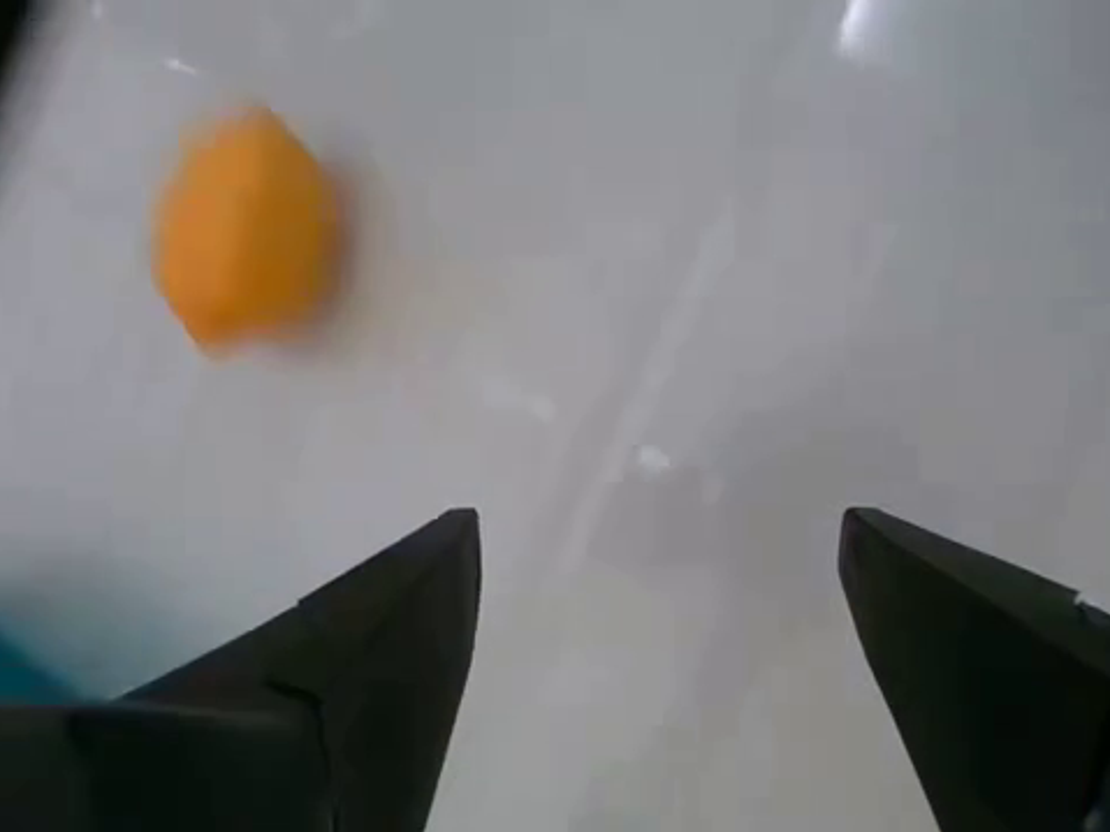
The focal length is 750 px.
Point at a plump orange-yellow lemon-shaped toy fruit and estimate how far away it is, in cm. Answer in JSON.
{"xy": [249, 207], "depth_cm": 22.2}
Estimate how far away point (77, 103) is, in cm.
28.8
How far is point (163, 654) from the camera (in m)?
0.27
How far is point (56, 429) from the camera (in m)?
0.29
